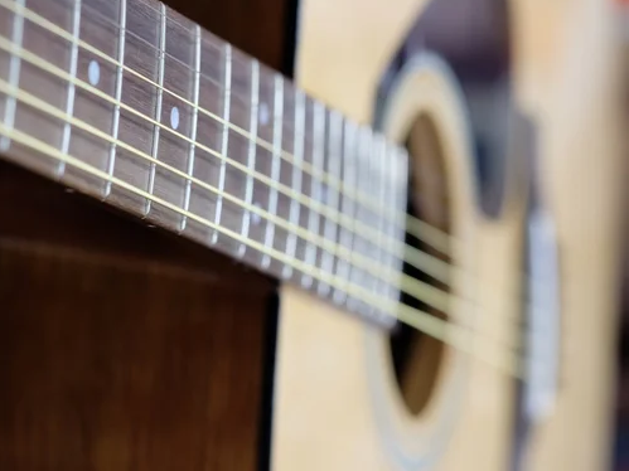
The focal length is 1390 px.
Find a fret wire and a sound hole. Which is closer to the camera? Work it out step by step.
Fret wire: at (119, 87), depth: about 30.0 cm
Sound hole: at (434, 213), depth: about 49.4 cm
Compare the depths: 30.0 < 49.4
Answer: fret wire
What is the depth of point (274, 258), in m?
0.362
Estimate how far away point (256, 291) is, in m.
0.370
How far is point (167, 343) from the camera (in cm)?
37.8
